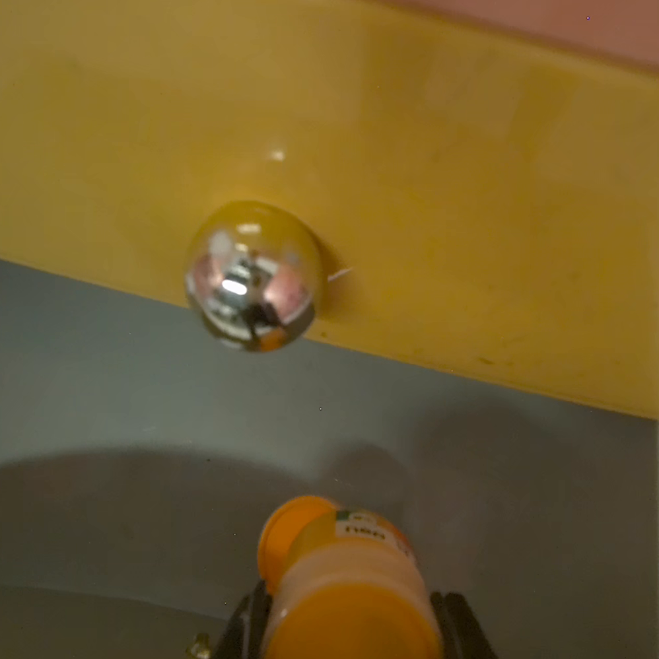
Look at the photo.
Measured at the fingertips, my distance to the yellow drawer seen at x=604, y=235 is 0.083 m.
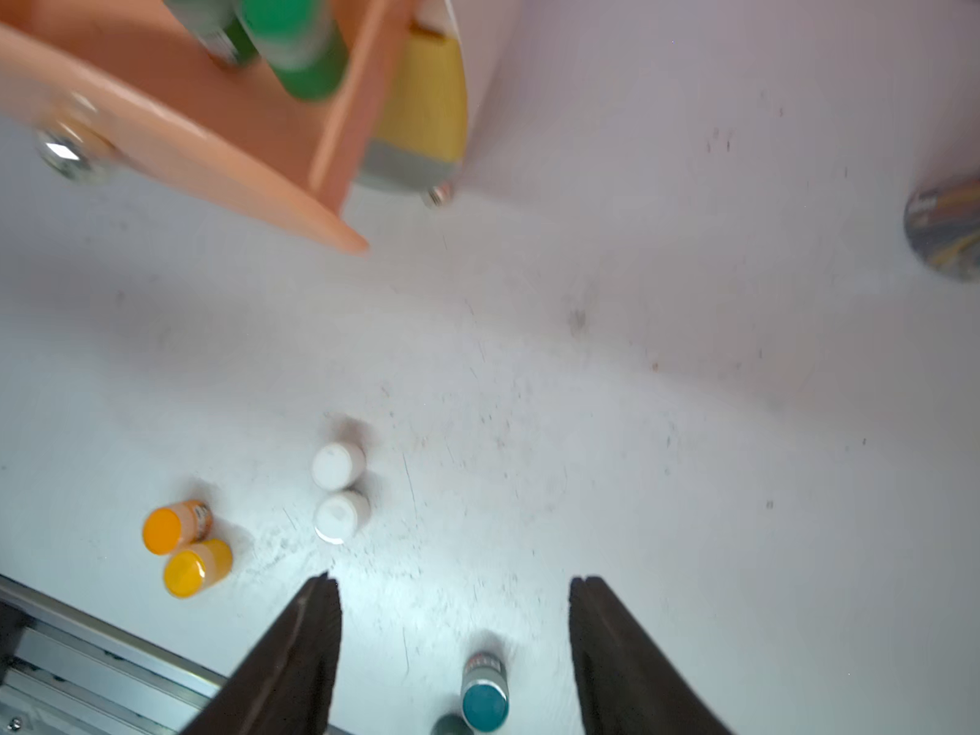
Measured at the fingertips, my distance to the green can seen at x=292, y=29 is 0.192 m.
